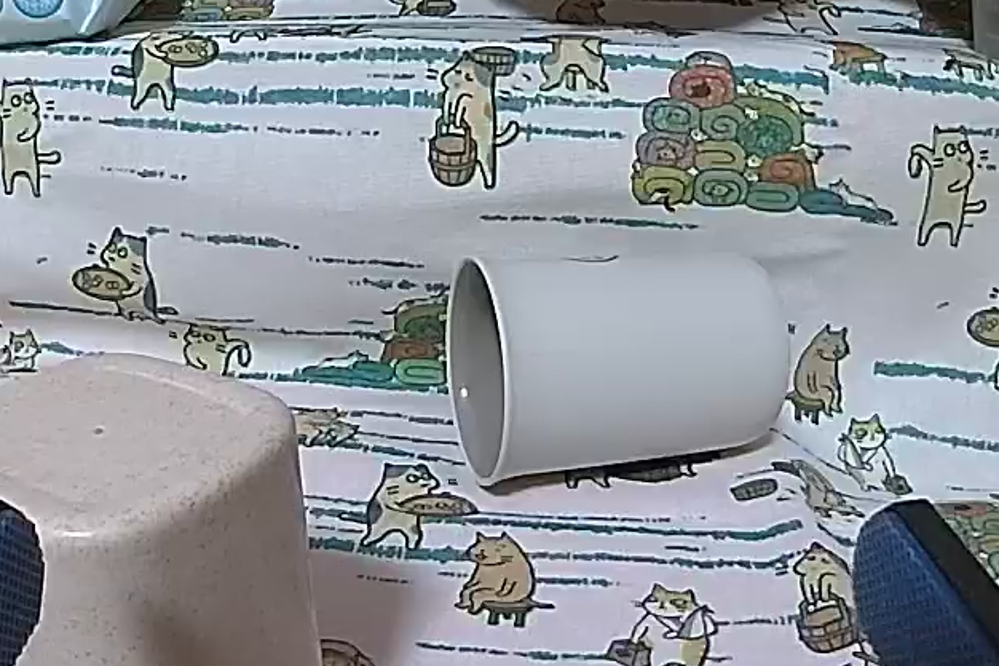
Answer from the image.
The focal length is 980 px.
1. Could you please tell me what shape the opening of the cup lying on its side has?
The opening is round, though it looks like a narrow oval from this angle.
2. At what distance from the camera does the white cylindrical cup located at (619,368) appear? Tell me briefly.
0.324 meters.
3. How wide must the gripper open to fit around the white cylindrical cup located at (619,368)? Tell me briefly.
0.074 meters or so.
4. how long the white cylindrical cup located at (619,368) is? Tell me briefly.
Looks like 0.135 meters.
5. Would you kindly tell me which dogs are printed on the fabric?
The animals printed on the fabric are actually cartoon cats rather than dogs.
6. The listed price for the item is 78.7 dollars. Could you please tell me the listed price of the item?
The listed price is 78.7 dollars.
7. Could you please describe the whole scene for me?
A plain white cup lies on its side on a fabric printed with cartoon animals, rolled-up bundles and teal streaks. A speckled beige container stands upside down at the lower left, and part of a light blue and white item shows in the top left corner. Blue textured gripper tips are visible at the left and right edges.
